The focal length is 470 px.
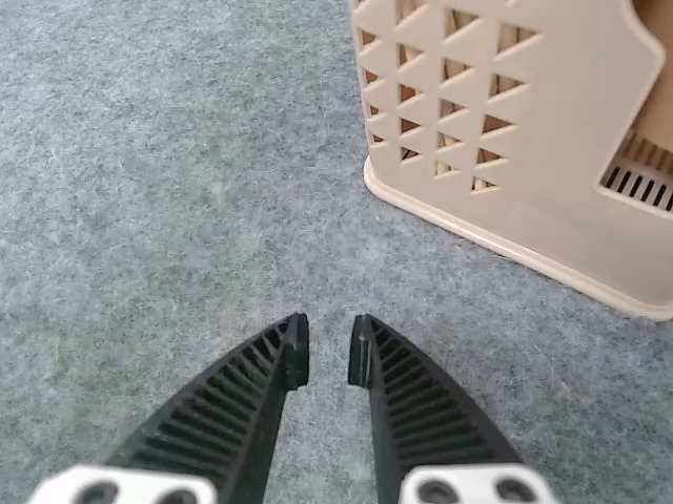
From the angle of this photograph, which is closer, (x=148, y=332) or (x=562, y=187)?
(x=562, y=187)

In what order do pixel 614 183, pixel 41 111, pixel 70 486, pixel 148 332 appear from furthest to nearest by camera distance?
pixel 41 111 → pixel 148 332 → pixel 614 183 → pixel 70 486

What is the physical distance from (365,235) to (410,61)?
8.2 centimetres

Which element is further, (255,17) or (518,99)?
(255,17)

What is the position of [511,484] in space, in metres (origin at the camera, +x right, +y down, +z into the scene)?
(0.026, 0.037, 0.076)

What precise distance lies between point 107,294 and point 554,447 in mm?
188

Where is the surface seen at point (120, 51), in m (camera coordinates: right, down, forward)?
(-0.142, -0.126, 0.298)

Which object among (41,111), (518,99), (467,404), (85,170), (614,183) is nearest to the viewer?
(467,404)

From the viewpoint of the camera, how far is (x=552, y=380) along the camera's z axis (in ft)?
0.562

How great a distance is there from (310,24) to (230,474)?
276 millimetres

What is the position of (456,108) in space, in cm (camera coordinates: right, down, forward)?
(3.6, -4.7, 15.6)

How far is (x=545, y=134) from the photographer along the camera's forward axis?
140 mm

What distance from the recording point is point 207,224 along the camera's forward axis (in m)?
0.223

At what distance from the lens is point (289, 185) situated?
9.05 inches

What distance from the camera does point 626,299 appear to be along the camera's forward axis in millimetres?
178

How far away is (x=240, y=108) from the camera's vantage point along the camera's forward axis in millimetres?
260

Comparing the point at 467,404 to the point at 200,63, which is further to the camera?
the point at 200,63

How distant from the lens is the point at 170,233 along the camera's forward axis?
0.223 metres

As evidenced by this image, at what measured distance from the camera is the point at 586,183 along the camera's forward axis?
0.145 metres

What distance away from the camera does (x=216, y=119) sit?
259 millimetres

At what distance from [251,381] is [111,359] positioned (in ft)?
0.387

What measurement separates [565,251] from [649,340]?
4.4 centimetres
